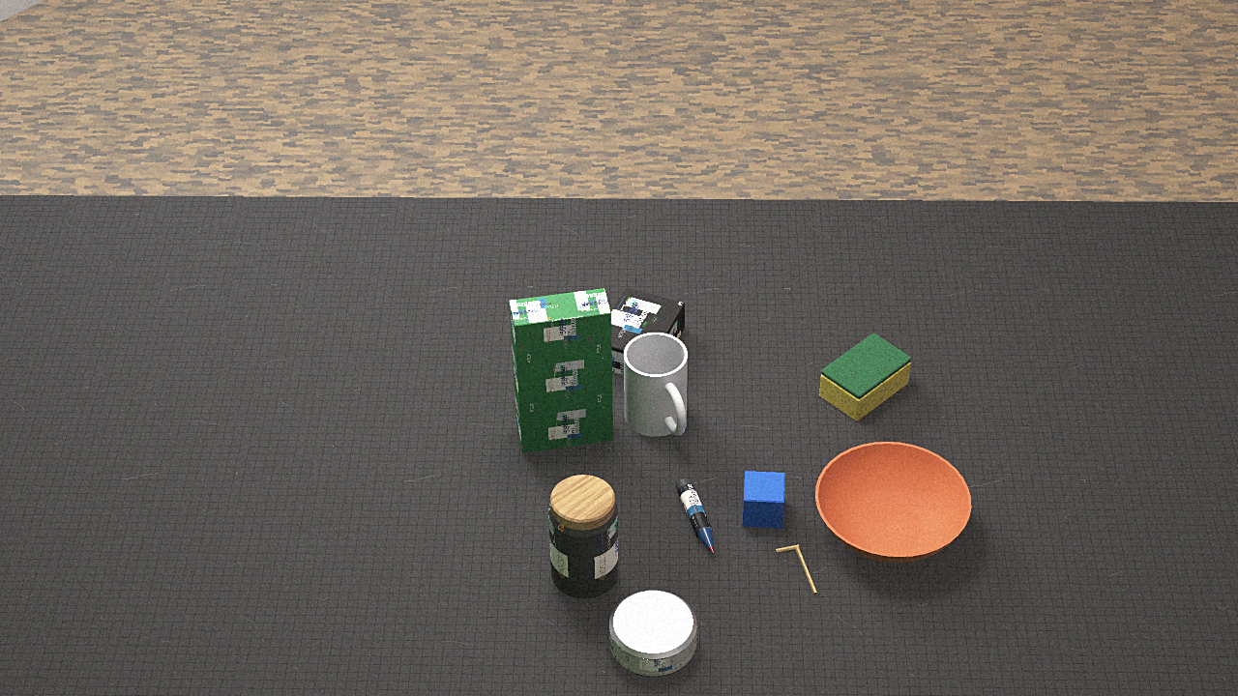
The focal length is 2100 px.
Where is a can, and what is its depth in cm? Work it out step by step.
Pixel: (653, 633)
Edge pixels: (609, 633), (696, 633)
Size in pixels = 696 - 609 = 87 px
True size ≈ 8.4 cm
Depth = focal length × true size / size in pixels = 2100 × 8.4 / 87 = 202.8 cm
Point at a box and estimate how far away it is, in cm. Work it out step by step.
Pixel: (562, 369)
Edge pixels: (514, 373), (611, 367)
Size in pixels = √((611 - 514)² + (373 - 367)²) = 97 px
True size ≈ 10.2 cm
Depth = focal length × true size / size in pixels = 2100 × 10.2 / 97 = 220.8 cm
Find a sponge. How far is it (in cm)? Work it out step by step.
Pixel: (865, 376)
Edge pixels: (830, 402), (900, 350)
Size in pixels = √((900 - 830)² + (402 - 350)²) = 87 px
True size ≈ 9.8 cm
Depth = focal length × true size / size in pixels = 2100 × 9.8 / 87 = 236.6 cm
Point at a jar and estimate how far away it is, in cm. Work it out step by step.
Pixel: (583, 536)
Edge pixels: (550, 537), (617, 535)
Size in pixels = √((617 - 550)² + (537 - 535)²) = 67 px
True size ≈ 6.6 cm
Depth = focal length × true size / size in pixels = 2100 × 6.6 / 67 = 206.9 cm
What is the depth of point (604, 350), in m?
2.153
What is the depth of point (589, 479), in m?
2.046
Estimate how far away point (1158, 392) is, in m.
2.293
